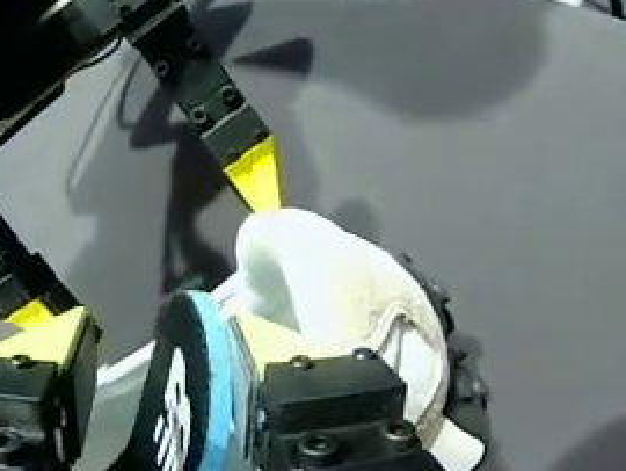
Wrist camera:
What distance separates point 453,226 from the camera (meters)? 0.239
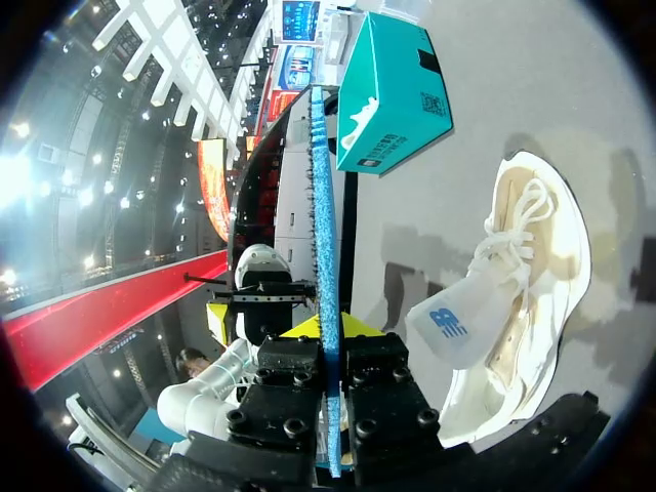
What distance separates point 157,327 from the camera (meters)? 4.034
